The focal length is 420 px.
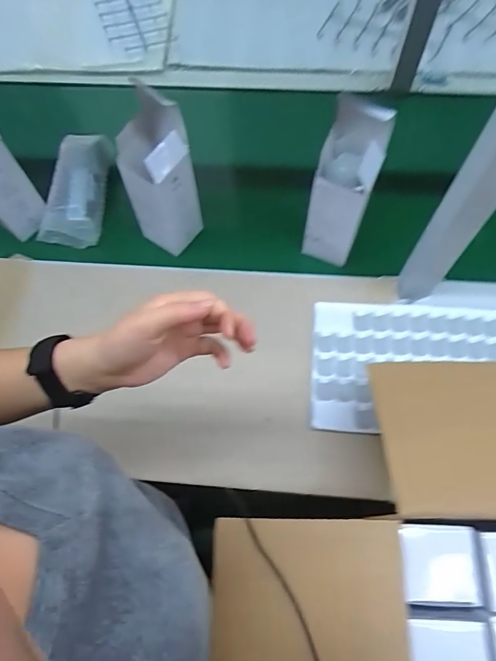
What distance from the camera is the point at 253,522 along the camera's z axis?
0.426m

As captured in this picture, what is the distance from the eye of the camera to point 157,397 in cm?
58.2

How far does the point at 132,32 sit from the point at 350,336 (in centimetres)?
75.2

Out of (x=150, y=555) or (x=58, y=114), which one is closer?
(x=150, y=555)

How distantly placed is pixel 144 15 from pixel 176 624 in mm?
1118

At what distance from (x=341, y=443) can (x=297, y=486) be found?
85mm

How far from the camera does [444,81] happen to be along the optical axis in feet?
2.821

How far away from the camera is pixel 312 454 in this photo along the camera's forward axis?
0.559 meters

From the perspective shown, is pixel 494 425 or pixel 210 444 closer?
pixel 494 425

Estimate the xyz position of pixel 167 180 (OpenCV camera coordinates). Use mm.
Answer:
(-114, -207, 614)

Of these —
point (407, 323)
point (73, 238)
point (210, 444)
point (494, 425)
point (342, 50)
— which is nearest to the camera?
point (494, 425)

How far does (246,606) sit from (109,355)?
0.282 meters

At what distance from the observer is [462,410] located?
465 mm

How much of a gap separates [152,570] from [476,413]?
1.266ft

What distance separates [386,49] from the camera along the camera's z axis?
87.8cm

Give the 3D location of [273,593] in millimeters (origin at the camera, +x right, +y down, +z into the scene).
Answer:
(25, 262, 388)

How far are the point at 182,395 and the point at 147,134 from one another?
13.39 inches

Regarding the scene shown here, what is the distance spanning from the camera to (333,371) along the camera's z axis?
1.986 ft

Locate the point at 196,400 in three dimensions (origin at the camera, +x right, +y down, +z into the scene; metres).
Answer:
(-0.072, 0.100, 0.579)

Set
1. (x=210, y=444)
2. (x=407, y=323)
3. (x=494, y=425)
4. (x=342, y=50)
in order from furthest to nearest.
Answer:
(x=342, y=50), (x=407, y=323), (x=210, y=444), (x=494, y=425)

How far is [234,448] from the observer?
0.559m

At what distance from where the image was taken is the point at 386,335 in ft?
2.055

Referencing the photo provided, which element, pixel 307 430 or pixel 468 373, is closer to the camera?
pixel 468 373
